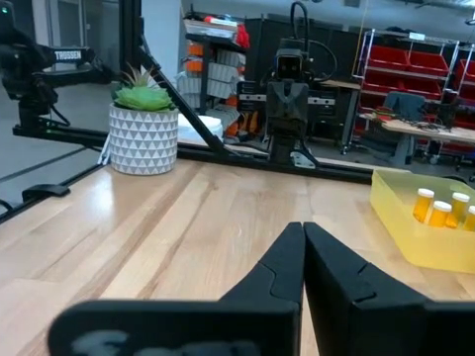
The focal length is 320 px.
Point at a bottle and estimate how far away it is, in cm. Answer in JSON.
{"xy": [425, 194], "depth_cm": 56.3}
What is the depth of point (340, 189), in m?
0.707
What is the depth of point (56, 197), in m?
0.496
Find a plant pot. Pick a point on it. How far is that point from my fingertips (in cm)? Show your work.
Where the fingertips would meet: pixel (300, 234), depth ~ 10.9 cm
Plant pot: pixel (143, 132), depth ~ 59.3 cm
Forward = object depth - fingertip depth = 59.3 - 10.9 = 48.4 cm
Right of the fingertips ~ -24.3 cm
Down from the fingertips ~ -10.7 cm
Straight-line distance = sqrt(forward**2 + right**2 + down**2) = sqrt(48.4**2 + (-24.3)**2 + (-10.7)**2) = 55.2 cm
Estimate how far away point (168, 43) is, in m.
4.147
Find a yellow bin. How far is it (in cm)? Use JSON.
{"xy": [447, 248], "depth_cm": 43.3}
